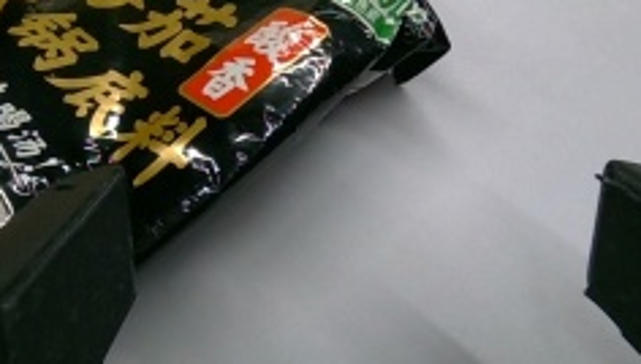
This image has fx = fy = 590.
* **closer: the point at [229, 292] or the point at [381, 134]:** the point at [229, 292]
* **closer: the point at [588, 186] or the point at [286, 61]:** the point at [286, 61]
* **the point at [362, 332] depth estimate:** 12.4 cm
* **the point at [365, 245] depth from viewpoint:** 13.6 cm
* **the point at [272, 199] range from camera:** 14.0 cm
